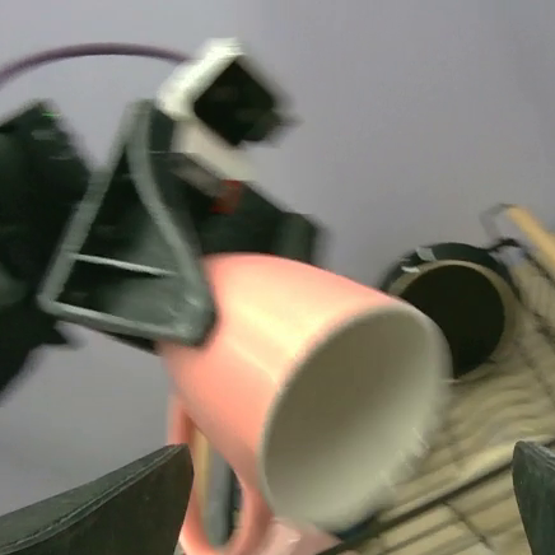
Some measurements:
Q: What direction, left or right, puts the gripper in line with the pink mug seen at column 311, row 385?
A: left
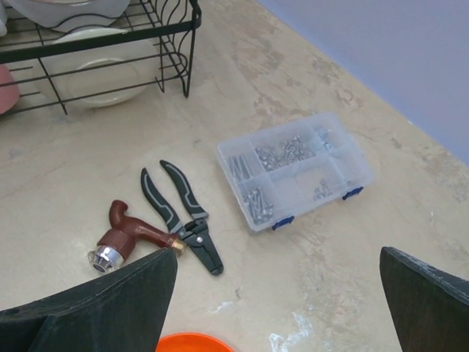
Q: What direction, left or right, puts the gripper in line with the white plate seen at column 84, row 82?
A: left
